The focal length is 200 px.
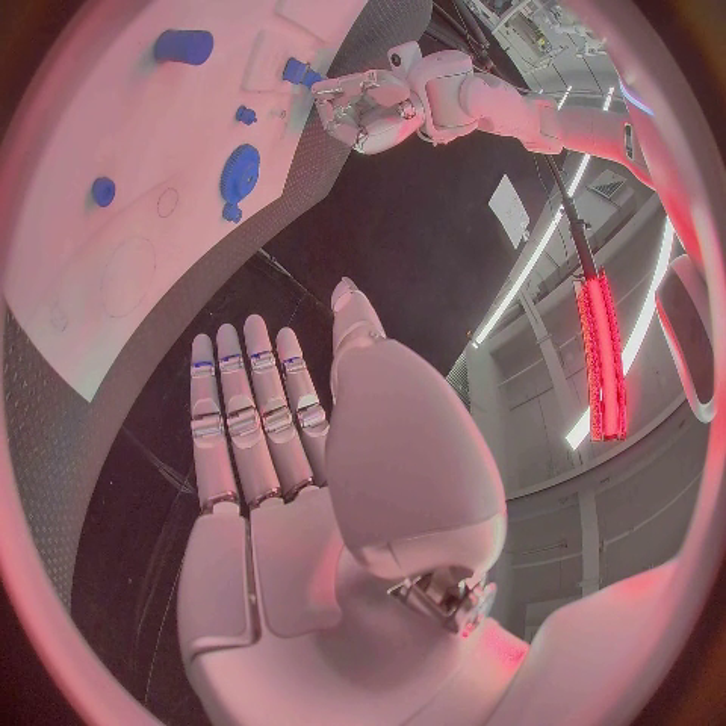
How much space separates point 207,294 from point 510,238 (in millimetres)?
1402

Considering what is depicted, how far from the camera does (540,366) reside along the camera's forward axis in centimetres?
205.1

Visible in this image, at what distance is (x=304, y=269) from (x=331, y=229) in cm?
22.3

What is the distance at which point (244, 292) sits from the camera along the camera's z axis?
2.712 ft

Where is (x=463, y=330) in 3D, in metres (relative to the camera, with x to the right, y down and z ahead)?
(0.660, -0.158, 1.147)

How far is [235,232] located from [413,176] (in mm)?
933

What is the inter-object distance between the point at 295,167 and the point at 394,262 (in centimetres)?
76.7

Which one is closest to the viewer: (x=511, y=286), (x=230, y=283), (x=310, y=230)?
(x=230, y=283)

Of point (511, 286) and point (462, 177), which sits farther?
point (511, 286)

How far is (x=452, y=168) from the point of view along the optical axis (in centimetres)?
79.5

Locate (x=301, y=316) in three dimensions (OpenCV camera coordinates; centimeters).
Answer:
(-27.3, -18.4, 99.4)

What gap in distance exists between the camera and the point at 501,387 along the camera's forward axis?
255.5 cm

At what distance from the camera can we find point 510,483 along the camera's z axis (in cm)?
198.8

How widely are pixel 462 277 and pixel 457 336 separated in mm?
292

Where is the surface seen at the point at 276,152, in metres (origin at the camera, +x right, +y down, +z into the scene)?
(-0.118, -0.249, 0.226)

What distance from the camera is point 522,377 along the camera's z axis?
2290 mm

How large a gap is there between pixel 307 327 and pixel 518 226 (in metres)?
1.306

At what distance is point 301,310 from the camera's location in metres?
1.006

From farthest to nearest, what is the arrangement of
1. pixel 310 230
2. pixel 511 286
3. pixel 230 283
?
1. pixel 511 286
2. pixel 310 230
3. pixel 230 283

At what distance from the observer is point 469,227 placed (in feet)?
2.986

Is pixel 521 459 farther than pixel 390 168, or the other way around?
pixel 521 459

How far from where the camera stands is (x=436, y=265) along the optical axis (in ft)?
3.288

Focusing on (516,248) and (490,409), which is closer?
(516,248)
